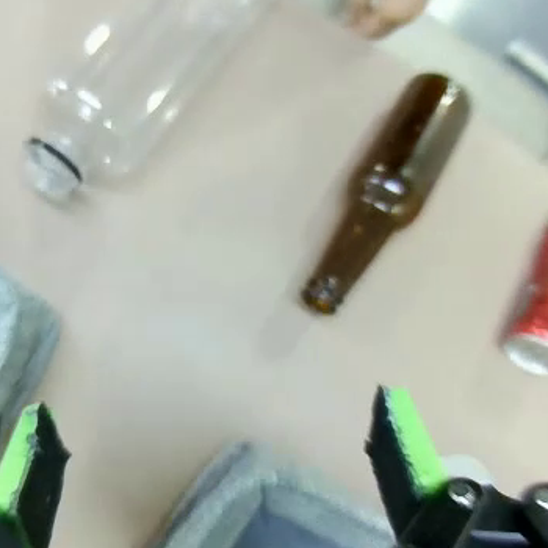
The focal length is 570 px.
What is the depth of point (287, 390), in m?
0.349
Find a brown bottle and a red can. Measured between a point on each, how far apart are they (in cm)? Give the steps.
Brown bottle: at (393, 179), depth ≈ 34.4 cm
Red can: at (539, 343), depth ≈ 34.6 cm
Difference in the image plane ≈ 15.5 cm
Depth difference = 34.6 - 34.4 = 0.2 cm
Total distance = √(difference in the image plane² + depth difference²) = √(15.5² + 0.2²) = 15.5 cm
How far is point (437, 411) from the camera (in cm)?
35.8
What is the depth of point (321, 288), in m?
0.340
